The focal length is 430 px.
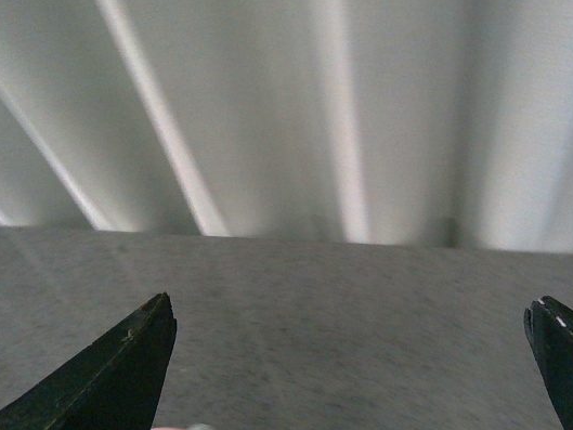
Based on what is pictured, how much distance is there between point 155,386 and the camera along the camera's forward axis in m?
0.092

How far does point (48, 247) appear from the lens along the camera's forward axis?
0.530 metres

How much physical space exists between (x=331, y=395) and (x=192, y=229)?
0.274 meters

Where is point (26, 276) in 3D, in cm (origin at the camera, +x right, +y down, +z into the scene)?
(-29.3, 7.0, 49.8)

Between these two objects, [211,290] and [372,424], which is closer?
[372,424]

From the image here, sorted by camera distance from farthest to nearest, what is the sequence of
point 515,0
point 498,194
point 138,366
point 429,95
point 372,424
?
point 498,194, point 429,95, point 372,424, point 515,0, point 138,366

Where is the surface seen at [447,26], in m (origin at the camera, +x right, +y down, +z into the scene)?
(0.113, -0.132, 0.293)

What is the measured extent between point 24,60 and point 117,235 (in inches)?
8.55

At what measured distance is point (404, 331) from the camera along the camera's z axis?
34.9cm

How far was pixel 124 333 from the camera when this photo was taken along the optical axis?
3.34 inches

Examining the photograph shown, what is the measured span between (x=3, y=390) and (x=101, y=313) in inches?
3.86

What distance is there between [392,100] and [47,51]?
0.295 m

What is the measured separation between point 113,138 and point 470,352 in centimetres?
39.2

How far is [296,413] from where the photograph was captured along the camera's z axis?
321 millimetres

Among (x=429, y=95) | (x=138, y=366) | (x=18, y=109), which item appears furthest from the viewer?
(x=18, y=109)

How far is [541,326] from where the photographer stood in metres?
0.091

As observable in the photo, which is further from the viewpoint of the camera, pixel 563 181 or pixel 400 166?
pixel 400 166

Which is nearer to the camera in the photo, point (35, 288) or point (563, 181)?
point (563, 181)

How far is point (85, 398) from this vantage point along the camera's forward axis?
0.230ft

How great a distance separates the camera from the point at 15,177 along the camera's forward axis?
519 millimetres

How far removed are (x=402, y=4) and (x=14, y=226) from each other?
0.546m

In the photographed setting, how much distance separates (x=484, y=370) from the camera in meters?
0.312

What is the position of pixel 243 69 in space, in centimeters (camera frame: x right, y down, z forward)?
(-3.7, -12.5, 37.2)
